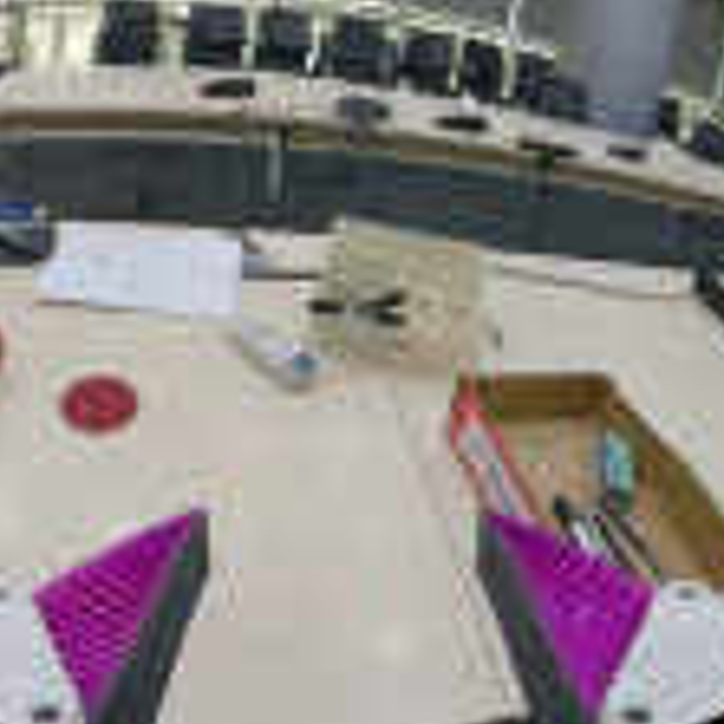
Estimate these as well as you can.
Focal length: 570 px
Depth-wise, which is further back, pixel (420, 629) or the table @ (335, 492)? the table @ (335, 492)
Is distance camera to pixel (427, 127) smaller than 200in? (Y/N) Y
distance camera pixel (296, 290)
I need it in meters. approximately 0.852m
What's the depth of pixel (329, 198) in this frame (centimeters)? approximately 227.3cm
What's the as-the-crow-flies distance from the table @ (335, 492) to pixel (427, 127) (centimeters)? approximately 179.6cm
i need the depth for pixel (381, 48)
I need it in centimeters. approximately 466.8cm
